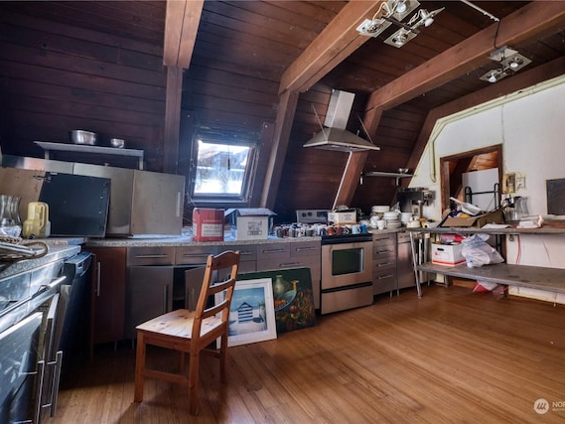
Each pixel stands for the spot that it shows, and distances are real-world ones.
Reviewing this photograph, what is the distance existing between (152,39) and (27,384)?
2.50 m

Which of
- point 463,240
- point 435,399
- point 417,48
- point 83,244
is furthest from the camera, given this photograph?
point 463,240

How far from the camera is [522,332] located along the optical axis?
7.91 ft

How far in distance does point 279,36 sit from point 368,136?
1.79 m

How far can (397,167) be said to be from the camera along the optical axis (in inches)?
175

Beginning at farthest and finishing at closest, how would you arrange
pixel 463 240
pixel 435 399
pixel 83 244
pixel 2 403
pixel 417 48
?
1. pixel 463 240
2. pixel 417 48
3. pixel 83 244
4. pixel 435 399
5. pixel 2 403

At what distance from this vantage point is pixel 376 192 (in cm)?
442

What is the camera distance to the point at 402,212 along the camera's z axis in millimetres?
4430

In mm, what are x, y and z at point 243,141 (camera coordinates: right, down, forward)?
(-446, -822, 3259)

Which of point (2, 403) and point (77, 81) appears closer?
point (2, 403)

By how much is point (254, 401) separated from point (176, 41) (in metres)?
2.52

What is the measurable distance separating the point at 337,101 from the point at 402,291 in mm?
2668

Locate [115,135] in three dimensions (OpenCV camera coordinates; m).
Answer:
(-1.59, -0.73, 2.71)

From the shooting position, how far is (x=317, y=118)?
340 centimetres

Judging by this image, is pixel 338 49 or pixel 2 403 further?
pixel 338 49

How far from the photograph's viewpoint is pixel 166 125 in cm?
273

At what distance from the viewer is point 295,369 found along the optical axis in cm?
195

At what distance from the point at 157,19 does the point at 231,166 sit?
1.58 meters

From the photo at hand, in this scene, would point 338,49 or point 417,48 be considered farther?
point 417,48

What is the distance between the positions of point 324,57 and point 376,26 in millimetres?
535

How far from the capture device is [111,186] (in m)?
2.46

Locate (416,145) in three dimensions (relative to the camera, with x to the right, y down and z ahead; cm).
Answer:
(210, -104, 428)

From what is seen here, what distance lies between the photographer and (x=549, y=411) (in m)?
1.46
